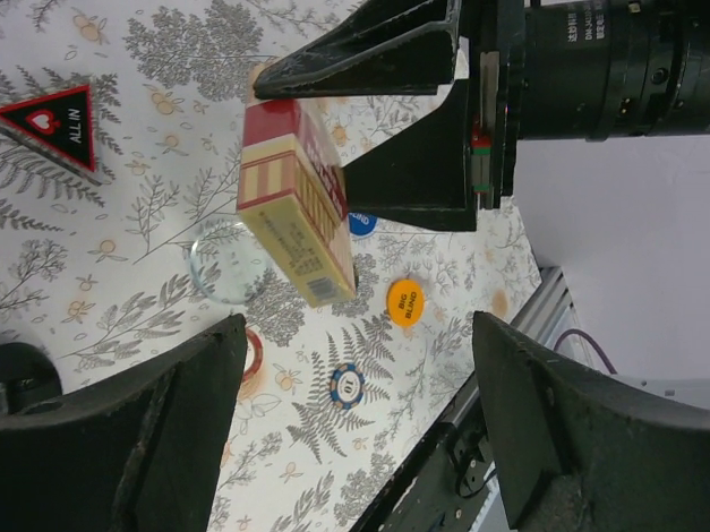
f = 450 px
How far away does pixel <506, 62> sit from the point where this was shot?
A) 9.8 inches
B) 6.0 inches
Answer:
B) 6.0 inches
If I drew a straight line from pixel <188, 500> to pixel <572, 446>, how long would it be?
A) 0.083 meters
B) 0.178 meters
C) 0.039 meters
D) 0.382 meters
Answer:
A) 0.083 meters
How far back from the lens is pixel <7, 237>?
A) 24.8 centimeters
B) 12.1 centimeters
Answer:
A) 24.8 centimeters
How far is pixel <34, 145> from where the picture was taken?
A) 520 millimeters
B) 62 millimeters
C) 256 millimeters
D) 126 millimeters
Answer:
C) 256 millimeters
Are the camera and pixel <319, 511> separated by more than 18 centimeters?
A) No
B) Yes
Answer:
B) Yes
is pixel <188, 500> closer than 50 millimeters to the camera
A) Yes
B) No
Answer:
B) No
